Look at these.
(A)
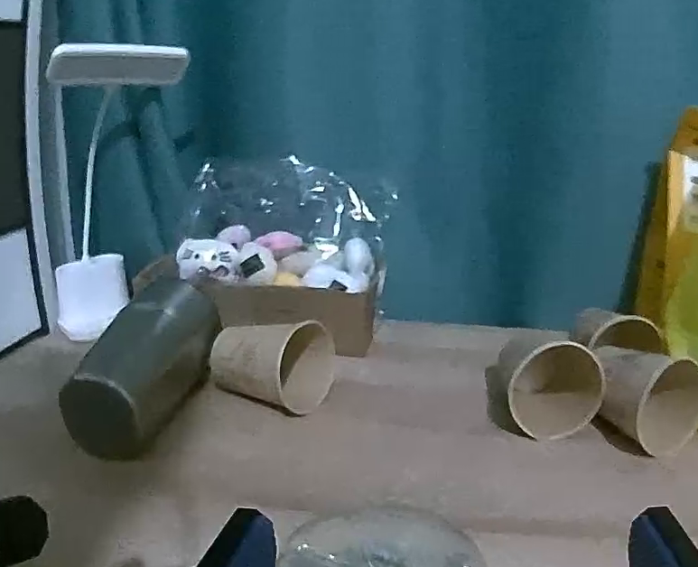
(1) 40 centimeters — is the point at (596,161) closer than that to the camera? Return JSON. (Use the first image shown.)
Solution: {"estimate": false}
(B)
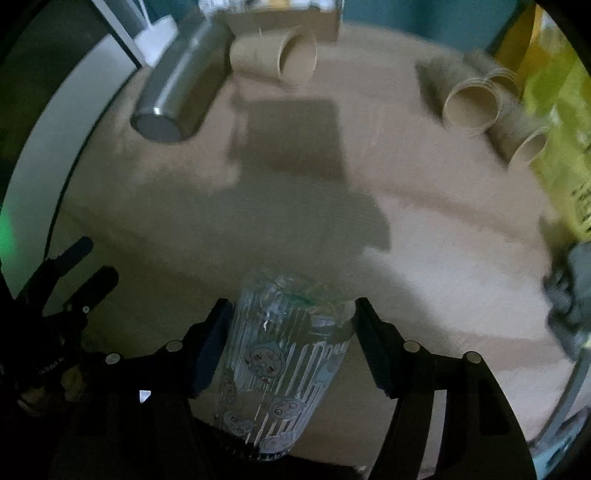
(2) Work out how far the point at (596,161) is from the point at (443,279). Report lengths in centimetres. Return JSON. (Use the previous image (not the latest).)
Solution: {"estimate_cm": 21.9}
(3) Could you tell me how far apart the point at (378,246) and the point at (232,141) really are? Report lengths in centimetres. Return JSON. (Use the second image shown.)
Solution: {"estimate_cm": 19.6}
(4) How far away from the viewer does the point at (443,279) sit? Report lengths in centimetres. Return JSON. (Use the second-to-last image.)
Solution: {"estimate_cm": 63.4}
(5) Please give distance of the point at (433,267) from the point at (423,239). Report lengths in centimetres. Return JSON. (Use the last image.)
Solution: {"estimate_cm": 2.9}
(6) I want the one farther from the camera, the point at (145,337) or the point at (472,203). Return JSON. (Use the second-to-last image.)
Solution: {"estimate": "point at (472,203)"}
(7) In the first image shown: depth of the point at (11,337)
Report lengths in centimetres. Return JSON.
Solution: {"estimate_cm": 56.7}
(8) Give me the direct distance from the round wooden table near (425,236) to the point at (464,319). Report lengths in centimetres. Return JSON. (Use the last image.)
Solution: {"estimate_cm": 9.6}
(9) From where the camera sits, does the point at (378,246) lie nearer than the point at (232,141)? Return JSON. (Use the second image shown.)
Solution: {"estimate": true}
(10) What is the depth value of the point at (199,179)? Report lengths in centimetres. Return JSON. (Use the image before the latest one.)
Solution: {"estimate_cm": 60.6}
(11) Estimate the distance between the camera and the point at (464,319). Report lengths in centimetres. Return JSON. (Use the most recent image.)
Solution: {"estimate_cm": 17.1}
